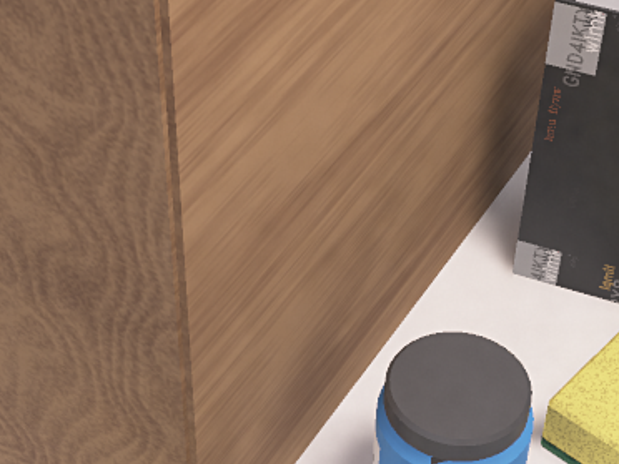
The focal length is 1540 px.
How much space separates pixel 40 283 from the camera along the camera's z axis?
24.04 inches

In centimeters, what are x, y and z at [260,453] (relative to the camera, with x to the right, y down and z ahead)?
(-2.2, 10.1, 70.2)

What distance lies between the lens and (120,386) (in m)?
0.627

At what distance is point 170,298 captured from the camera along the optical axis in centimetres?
56.7

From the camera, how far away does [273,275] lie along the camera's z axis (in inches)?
24.89

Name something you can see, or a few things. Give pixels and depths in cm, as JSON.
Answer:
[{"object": "jar", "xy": [450, 448], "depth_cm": 64.6}]

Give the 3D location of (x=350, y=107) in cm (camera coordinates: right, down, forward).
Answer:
(1.7, -5.1, 63.5)

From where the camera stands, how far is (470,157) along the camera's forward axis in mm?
810

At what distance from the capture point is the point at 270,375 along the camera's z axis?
67.4 centimetres

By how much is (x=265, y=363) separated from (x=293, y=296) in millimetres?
31

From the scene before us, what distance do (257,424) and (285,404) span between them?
2.7 cm

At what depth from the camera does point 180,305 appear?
571mm

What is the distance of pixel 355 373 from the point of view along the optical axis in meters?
0.780
